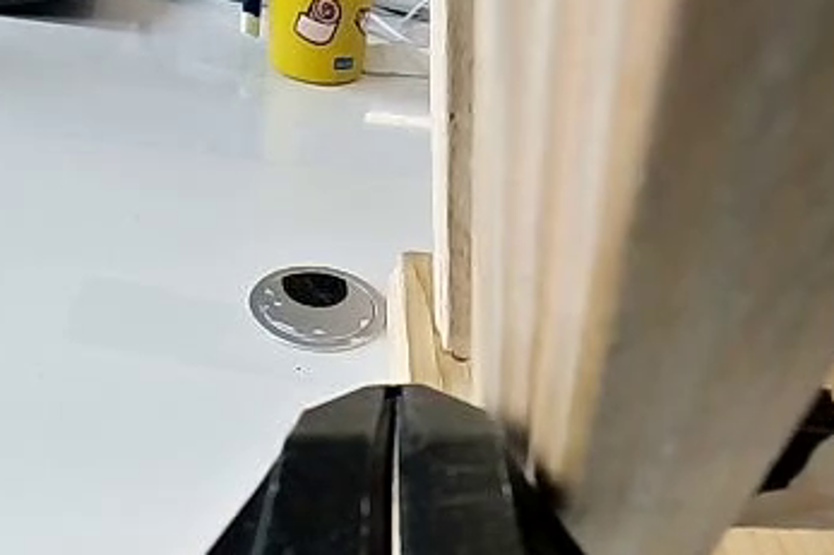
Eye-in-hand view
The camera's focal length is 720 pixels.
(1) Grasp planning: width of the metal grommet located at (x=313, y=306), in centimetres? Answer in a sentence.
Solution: The metal grommet located at (x=313, y=306) is approximately 5.6 cm in width.
